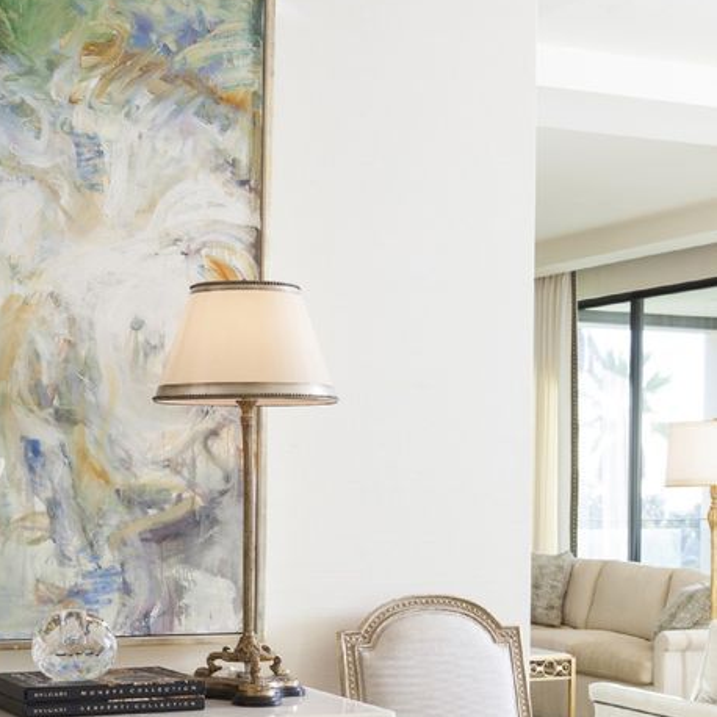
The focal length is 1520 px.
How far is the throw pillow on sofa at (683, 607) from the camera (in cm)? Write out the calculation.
Edges: (660, 619), (709, 618)
Real size ~ 23.9 cm
Size in the image = sqrt((709 - 660)**2 + (619 - 618)**2) = 49 px
Depth = focal length * real size / size in the image = 1520 * 23.9 / 49 = 741.4 cm
